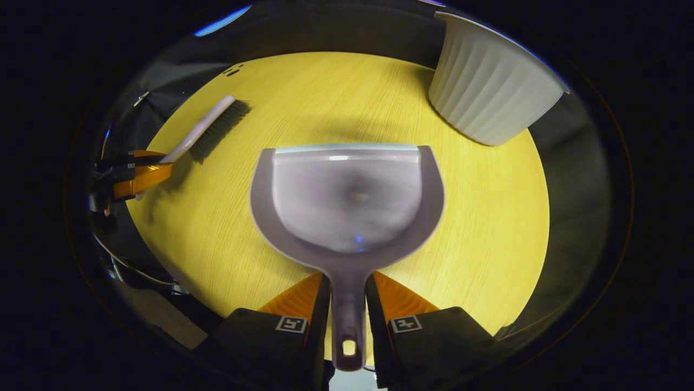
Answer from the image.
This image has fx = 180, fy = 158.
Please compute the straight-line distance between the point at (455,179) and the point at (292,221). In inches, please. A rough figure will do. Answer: 8 inches
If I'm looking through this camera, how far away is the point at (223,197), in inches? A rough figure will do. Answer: Depth: 8 inches.
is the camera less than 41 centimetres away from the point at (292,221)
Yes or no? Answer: Yes
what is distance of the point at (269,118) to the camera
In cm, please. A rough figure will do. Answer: Close to 24 centimetres.
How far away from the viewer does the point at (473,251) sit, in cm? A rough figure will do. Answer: I'd estimate 17 centimetres.
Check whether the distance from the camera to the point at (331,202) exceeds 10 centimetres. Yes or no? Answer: Yes
